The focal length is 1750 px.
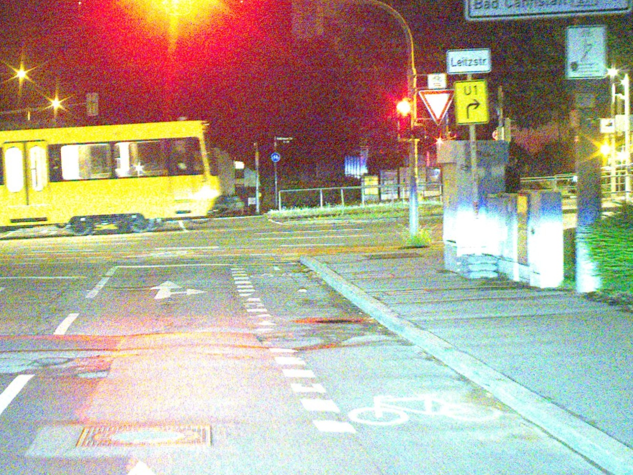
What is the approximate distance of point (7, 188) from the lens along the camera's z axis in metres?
55.1

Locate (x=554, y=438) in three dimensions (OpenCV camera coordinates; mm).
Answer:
(1425, 1197, 10558)

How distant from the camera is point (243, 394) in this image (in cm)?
1274

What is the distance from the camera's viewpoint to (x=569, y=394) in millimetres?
11801

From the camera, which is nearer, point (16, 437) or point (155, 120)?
point (16, 437)

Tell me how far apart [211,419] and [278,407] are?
79 cm

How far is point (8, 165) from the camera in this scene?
55012 millimetres

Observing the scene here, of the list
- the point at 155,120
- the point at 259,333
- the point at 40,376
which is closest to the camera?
the point at 40,376

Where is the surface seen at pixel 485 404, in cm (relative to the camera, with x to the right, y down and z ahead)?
(116, 115, 1217)

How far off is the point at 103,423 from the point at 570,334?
225 inches

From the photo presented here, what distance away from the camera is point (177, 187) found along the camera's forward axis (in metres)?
54.8

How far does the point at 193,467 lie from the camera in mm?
9505

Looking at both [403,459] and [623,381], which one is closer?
[403,459]

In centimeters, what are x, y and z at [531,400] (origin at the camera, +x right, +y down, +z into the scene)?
(142, 107, 1164)

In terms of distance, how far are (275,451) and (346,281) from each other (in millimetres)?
15531

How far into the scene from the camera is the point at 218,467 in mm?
9518

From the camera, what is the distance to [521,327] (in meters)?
16.4

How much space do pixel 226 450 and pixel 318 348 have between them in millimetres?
6415

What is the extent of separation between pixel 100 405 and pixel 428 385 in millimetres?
2492

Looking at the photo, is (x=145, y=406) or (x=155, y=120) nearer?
(x=145, y=406)

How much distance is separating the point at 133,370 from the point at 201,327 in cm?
391

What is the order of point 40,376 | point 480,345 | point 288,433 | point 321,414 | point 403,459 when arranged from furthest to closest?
point 480,345
point 40,376
point 321,414
point 288,433
point 403,459

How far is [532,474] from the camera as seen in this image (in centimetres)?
935
